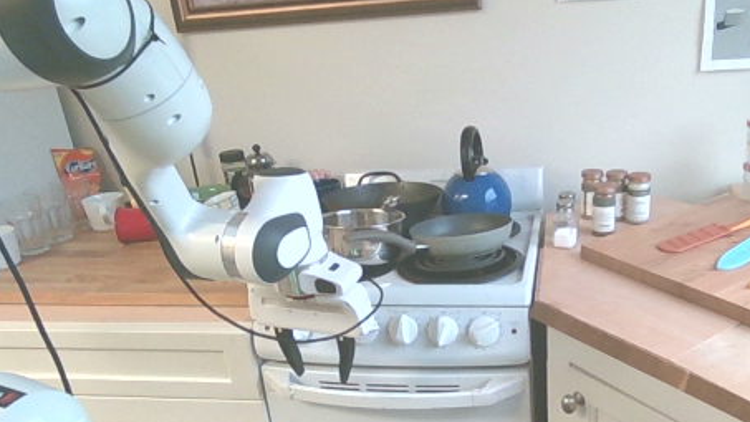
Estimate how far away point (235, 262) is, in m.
0.812
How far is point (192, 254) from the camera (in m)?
0.831
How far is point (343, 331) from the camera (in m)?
0.969
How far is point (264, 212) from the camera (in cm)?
82.6
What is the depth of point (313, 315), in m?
0.973
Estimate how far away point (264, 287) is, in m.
0.981
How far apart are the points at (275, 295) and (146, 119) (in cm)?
40.3
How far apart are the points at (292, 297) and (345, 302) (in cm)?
8.5
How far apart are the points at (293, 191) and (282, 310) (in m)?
0.213
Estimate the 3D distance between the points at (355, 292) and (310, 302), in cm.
7.7
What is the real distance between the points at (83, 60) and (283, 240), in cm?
37.1
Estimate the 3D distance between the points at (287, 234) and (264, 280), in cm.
6.6
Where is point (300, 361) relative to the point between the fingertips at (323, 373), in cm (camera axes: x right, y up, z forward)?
-3.9, 1.8, 0.5
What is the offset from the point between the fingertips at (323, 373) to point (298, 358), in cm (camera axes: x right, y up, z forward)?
-4.0, 2.4, -0.1
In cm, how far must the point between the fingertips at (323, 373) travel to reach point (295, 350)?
5.9
